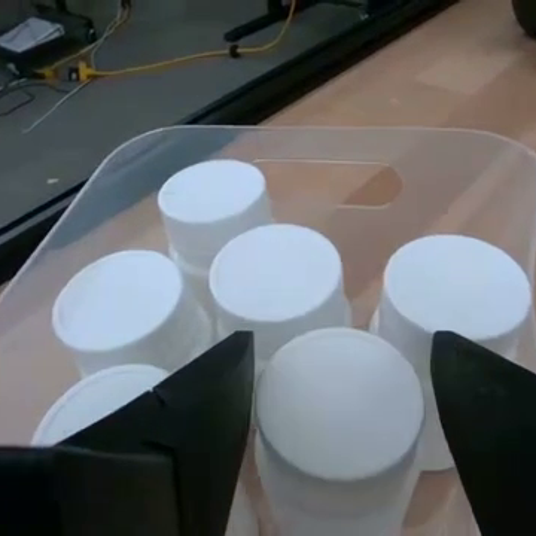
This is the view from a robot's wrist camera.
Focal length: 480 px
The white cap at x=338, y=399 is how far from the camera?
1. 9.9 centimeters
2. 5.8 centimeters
1
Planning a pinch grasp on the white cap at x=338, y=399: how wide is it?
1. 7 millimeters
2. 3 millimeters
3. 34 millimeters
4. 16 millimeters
3
